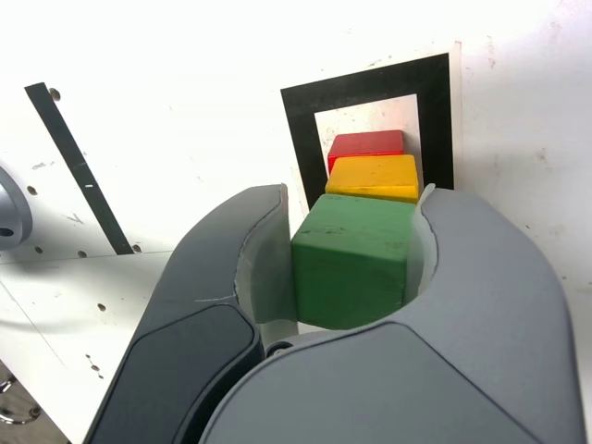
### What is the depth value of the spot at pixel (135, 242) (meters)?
0.316 m

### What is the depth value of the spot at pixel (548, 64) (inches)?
7.3 in

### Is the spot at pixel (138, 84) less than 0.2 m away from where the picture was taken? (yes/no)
no

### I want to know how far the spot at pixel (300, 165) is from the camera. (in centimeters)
24.5 cm

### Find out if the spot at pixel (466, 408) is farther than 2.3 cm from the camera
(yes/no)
yes

